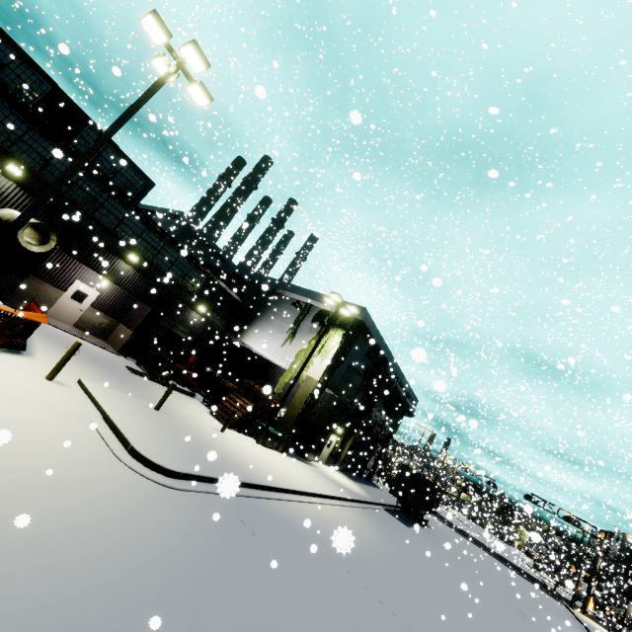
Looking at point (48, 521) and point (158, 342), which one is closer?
point (48, 521)

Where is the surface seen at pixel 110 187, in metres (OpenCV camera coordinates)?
(-11.05, -6.91, 16.95)

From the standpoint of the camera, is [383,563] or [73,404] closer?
[73,404]

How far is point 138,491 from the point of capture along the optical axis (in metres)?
6.86

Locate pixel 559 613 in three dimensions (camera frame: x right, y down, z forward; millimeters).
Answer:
(20425, 24983, 26516)

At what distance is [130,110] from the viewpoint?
8.98 m

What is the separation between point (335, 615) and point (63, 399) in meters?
8.69

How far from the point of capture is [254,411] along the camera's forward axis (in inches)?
753

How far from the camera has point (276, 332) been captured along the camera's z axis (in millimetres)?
24703

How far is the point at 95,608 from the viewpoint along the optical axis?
3.85 metres

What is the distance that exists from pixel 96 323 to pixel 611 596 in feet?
313

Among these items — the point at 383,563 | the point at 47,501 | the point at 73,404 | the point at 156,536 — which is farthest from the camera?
the point at 383,563

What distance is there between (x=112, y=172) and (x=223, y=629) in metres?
22.9

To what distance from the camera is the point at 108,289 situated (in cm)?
2011

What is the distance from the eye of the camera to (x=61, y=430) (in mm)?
7379

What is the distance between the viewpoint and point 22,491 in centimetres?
494

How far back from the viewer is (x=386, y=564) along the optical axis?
12.1 meters

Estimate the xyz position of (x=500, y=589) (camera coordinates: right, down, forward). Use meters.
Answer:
(12.38, 18.35, 21.23)

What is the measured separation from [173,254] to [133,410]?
12.7 meters

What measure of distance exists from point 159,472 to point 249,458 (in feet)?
20.6

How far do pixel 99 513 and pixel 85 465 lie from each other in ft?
5.06

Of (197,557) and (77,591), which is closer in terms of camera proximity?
(77,591)

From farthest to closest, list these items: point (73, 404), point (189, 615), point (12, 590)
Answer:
point (73, 404) > point (189, 615) > point (12, 590)
